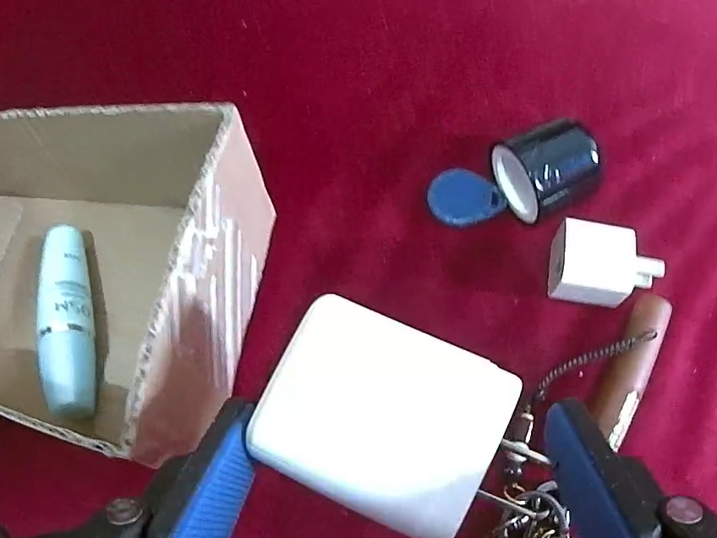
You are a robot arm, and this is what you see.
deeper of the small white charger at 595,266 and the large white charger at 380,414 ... small white charger
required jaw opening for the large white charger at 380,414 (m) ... 0.050
